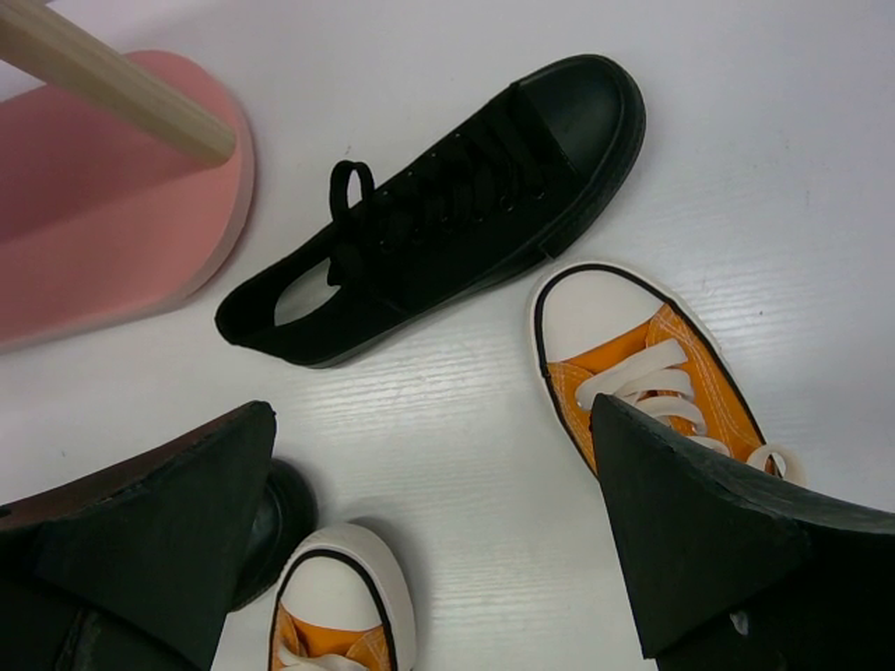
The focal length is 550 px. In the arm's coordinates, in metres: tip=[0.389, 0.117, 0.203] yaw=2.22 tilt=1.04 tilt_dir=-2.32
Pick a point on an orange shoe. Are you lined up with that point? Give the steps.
Orange shoe: at (343, 615)
Where the gripper would land if it went straight down: (527, 414)
Offset right in the picture: about -0.094 m
Offset up in the picture: about -0.104 m
Picture right, in the arm's axes = (cos(yaw), sin(yaw)) = (cos(2.22), sin(2.22)) = (-0.605, 0.797)
Picture up, in the arm's axes = (-sin(yaw), cos(yaw)) = (-0.797, -0.605)
Move = offset right * picture right + offset up * picture up = -0.094 * (-0.605, 0.797) + (-0.104) * (-0.797, -0.605) = (0.140, -0.012) m
Target = tip + move = (0.389, 0.117) + (0.140, -0.012) = (0.529, 0.105) m
Distance to move = sqrt(0.140^2 + (-0.012)^2) = 0.141 m
Lined up (within 0.02 m)? 0.141 >= 0.02, so no
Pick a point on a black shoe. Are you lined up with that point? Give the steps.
Black shoe: at (518, 182)
Where the gripper would land if it went straight down: (527, 414)
Offset right in the picture: about 0.006 m
Offset up in the picture: about 0.116 m
Picture right, in the arm's axes = (cos(yaw), sin(yaw)) = (cos(2.22), sin(2.22)) = (-0.605, 0.797)
Picture up, in the arm's axes = (-sin(yaw), cos(yaw)) = (-0.797, -0.605)
Move = offset right * picture right + offset up * picture up = 0.006 * (-0.605, 0.797) + 0.116 * (-0.797, -0.605) = (-0.096, -0.065) m
Target = tip + move = (0.389, 0.117) + (-0.096, -0.065) = (0.293, 0.052) m
Distance to move = sqrt((-0.096)^2 + (-0.065)^2) = 0.116 m
Lined up (within 0.02 m)? 0.116 >= 0.02, so no
